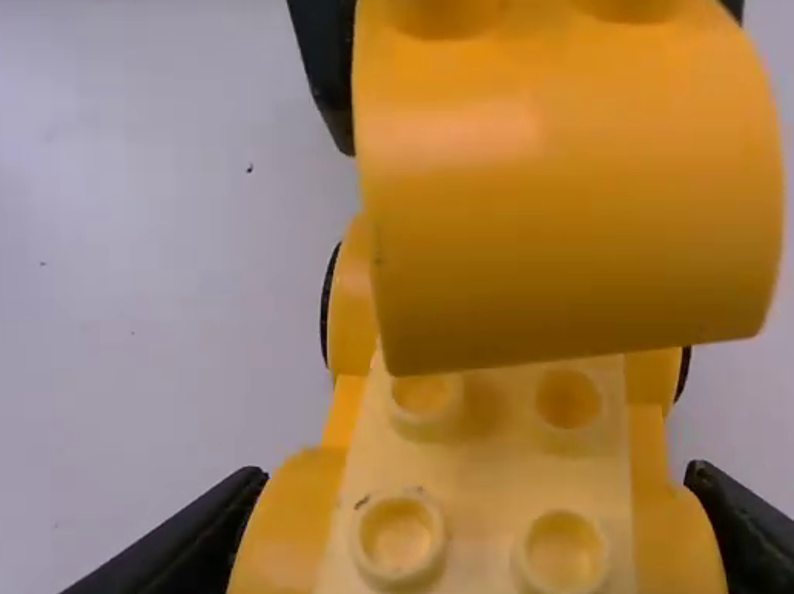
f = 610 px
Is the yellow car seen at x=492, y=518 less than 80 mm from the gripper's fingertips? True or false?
True.
